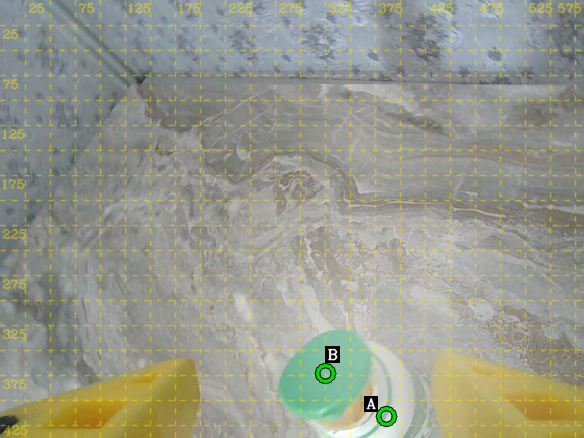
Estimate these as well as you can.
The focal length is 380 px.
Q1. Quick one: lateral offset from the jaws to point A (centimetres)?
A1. 3.0 to the right

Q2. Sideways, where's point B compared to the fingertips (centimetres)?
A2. 0.5 to the right

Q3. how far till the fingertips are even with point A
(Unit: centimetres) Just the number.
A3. 3.7

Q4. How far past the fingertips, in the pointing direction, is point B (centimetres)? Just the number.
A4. 4.0

